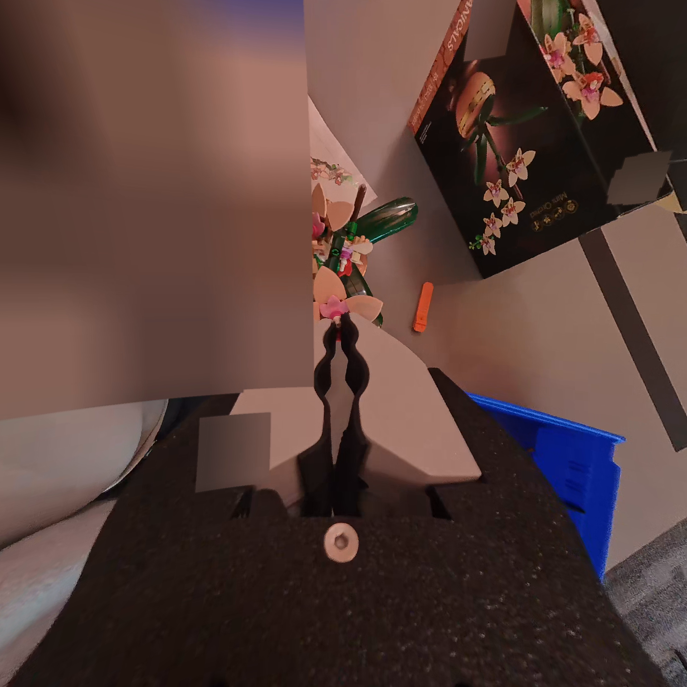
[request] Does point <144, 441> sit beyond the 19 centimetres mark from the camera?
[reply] Yes.
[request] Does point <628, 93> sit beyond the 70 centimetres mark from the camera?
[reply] No.
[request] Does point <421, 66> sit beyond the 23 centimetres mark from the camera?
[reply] Yes.
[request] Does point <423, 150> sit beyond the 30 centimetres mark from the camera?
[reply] Yes.
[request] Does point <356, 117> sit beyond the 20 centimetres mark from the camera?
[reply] Yes.
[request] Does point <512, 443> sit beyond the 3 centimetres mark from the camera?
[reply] Yes.
